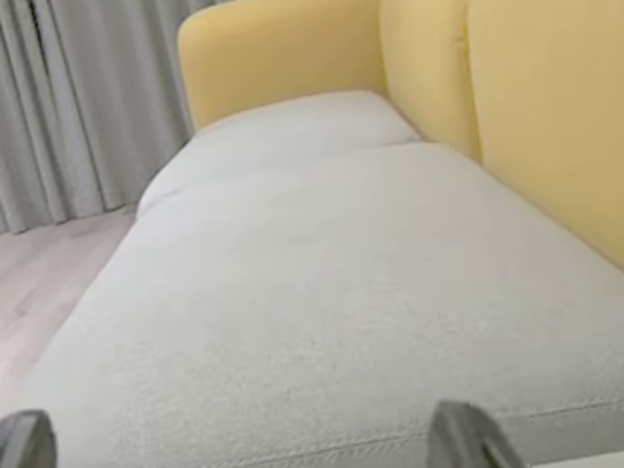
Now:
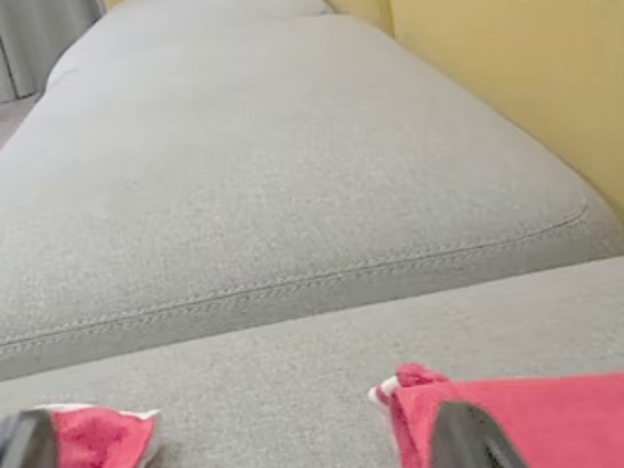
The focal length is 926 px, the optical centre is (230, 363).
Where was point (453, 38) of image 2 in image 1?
[548, 172]
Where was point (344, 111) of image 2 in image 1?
[443, 253]
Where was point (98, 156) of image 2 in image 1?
[197, 294]
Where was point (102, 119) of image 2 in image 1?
[198, 252]
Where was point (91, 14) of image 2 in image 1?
[179, 131]
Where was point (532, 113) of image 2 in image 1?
out of view
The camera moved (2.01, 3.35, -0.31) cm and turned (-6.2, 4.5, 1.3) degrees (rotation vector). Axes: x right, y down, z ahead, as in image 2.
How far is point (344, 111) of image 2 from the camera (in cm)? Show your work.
Match in image 1: (443, 253)
Lens distortion: small
With the camera's turn undone = (443, 253) rotated by (6.2, -4.5, -1.3) degrees = (367, 148)
Parallax in y = 148 − 111 = 37 px
Pixels from centre = 148 − 363 = -215 px
Depth = (focal length × move down − pixels from centre × move ahead) ÷ parallax = (926 × 3.35 − (-215) × (-0.31)) ÷ 37 = (3102.1 − 66.65) ÷ 37 = 3035.45 ÷ 37 = 82.0 cm
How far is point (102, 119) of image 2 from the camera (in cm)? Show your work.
Match in image 1: (198, 252)
Lens distortion: small
With the camera's turn undone = (198, 252) rotated by (6.2, -4.5, -1.3) degrees = (120, 149)
Parallax in y = 149 − 119 = 30 px
Pixels from centre = 149 − 363 = -214 px
Depth = (focal length × move down − pixels from centre × move ahead) ÷ parallax = (926 × 3.35 − (-214) × (-0.31)) ÷ 30 = (3102.1 − 66.34) ÷ 30 = 3035.76 ÷ 30 = 101.2 cm
